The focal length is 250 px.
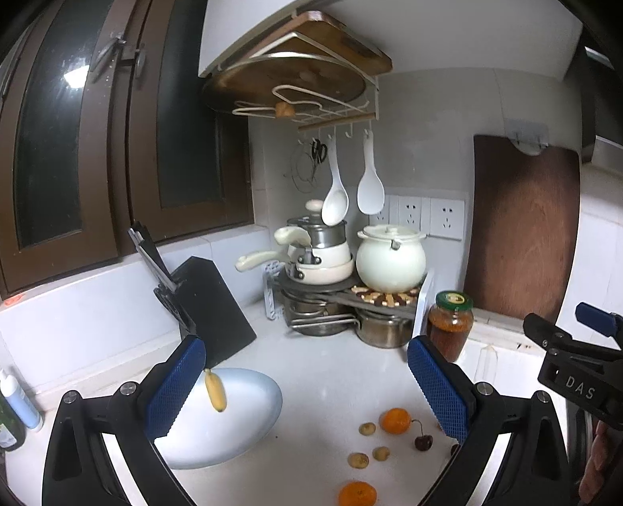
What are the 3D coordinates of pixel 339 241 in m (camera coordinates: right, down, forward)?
(0.067, -0.027, 0.578)

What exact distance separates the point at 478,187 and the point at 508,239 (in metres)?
0.129

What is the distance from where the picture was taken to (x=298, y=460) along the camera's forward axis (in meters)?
0.261

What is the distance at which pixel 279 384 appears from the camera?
16.90 inches

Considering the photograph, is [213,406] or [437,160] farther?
[437,160]

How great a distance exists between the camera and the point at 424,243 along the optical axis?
566 millimetres

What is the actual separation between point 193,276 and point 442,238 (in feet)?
1.814

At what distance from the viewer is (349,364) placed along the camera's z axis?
48.2 cm

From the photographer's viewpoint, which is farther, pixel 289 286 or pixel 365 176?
pixel 289 286

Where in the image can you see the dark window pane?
(75, 77)

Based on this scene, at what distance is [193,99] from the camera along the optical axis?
506 mm

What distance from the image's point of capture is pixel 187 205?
0.559 meters

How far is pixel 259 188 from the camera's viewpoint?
68.0 cm

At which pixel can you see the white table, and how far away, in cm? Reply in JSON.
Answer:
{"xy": [332, 378], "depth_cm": 44.2}

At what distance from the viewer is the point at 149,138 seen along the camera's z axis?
44.3cm

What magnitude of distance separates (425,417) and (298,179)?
0.644 metres

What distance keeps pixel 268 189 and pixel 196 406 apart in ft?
1.850

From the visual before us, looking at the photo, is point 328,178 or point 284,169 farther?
point 284,169

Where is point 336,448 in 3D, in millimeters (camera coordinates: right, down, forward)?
(40, 293, 281)
